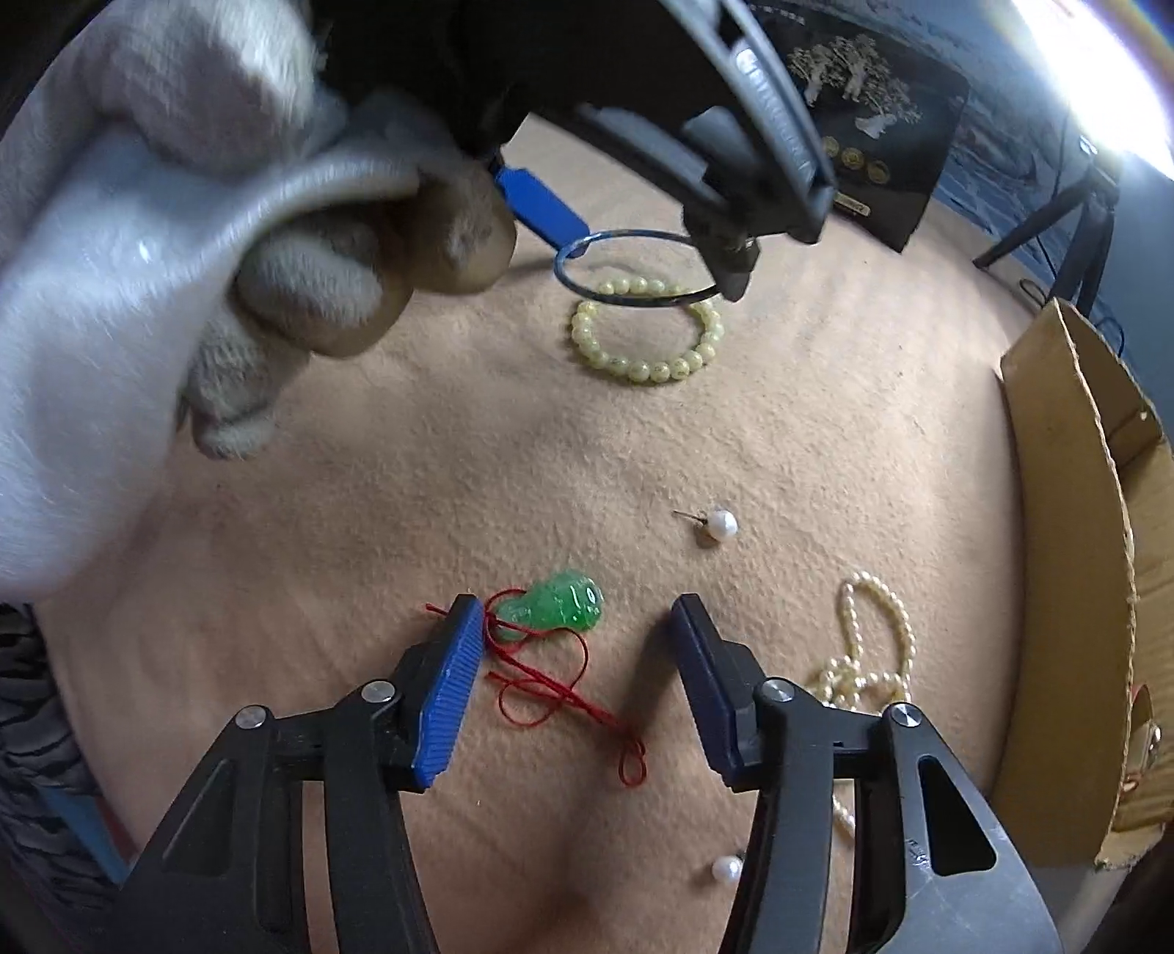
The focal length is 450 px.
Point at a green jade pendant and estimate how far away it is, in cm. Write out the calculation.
Pixel: (569, 601)
Edges: (507, 598), (601, 602)
Apparent size = sqrt((601 - 507)^2 + (602 - 598)^2) = 94 px
Real size ≈ 2.5 cm
Distance = focal length * real size / apparent size = 450 * 2.5 / 94 = 12.0 cm
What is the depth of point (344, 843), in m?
0.04
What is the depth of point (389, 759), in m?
0.06
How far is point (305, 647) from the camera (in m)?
0.11
